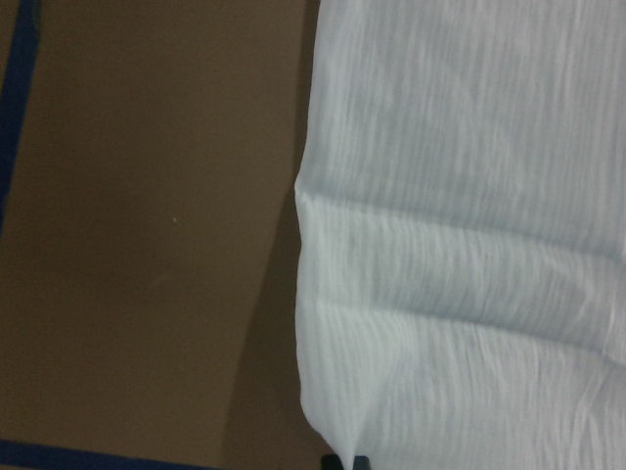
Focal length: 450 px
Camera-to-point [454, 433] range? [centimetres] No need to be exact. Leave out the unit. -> 19
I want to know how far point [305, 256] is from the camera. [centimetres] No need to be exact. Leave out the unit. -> 18
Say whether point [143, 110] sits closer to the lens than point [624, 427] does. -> yes
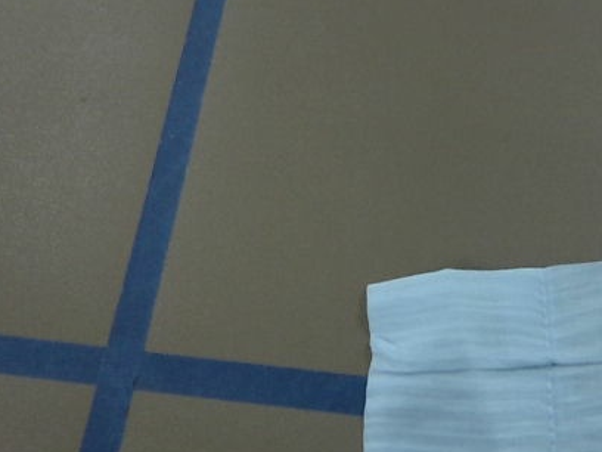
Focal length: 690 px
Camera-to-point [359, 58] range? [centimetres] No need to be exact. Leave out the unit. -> 21
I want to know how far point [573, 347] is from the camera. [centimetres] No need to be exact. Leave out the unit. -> 17
